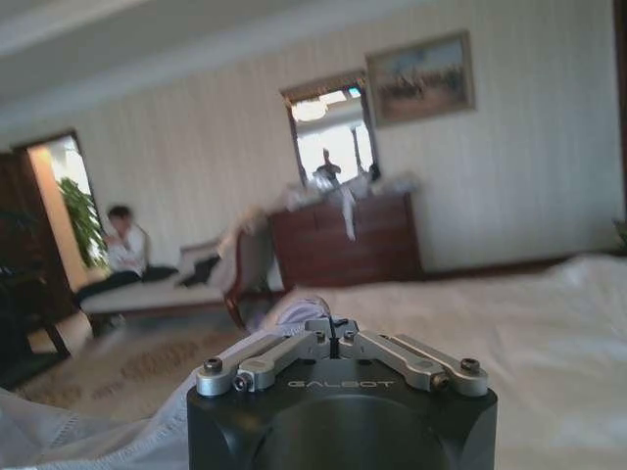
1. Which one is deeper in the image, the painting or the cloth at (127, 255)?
cloth
